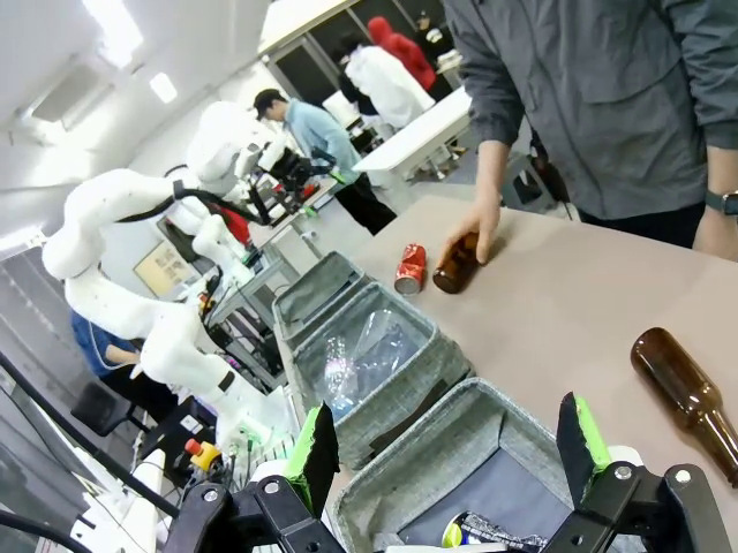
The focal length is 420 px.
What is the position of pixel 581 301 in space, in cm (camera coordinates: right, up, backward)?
(28.9, -1.6, -50.7)

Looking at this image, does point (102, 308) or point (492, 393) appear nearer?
point (492, 393)

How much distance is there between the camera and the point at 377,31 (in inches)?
142.23

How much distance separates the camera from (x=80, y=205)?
0.769m

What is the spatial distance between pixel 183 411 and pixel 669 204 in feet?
8.090

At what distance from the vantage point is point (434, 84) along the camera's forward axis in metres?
3.992

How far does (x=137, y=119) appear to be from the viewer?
159.39 inches

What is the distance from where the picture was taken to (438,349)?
0.511 meters

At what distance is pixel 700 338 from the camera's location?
34.2 centimetres

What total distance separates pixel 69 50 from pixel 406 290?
108.53 inches

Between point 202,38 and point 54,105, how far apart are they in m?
1.786

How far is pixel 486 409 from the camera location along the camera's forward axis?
443 millimetres

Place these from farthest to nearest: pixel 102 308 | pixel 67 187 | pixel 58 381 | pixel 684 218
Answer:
1. pixel 67 187
2. pixel 58 381
3. pixel 102 308
4. pixel 684 218

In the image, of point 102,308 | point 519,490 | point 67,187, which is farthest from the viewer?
point 67,187

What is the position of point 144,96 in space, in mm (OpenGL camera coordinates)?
(-2279, 2018, -3669)

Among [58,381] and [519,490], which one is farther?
[58,381]

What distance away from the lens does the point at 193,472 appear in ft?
3.553

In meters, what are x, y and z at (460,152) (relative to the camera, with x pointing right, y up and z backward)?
(0.901, 1.265, -3.686)

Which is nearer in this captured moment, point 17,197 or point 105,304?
point 105,304

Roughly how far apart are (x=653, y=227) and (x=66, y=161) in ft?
14.864

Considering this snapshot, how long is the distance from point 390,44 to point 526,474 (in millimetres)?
4156

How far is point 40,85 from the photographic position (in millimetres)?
1967

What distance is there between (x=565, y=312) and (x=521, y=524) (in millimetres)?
286
